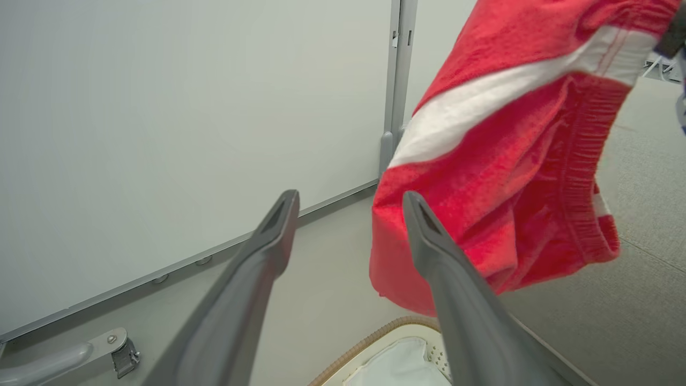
less depth (pixel (x=377, y=355) vs pixel (x=314, y=183)) = Pixel (x=377, y=355).
3D dist pixel (x=106, y=118) to pixel (x=579, y=106) = 58.2 cm.
pixel (x=579, y=106) distance from viewpoint = 13.1 cm.
camera range to pixel (x=533, y=109) = 13.3 cm.
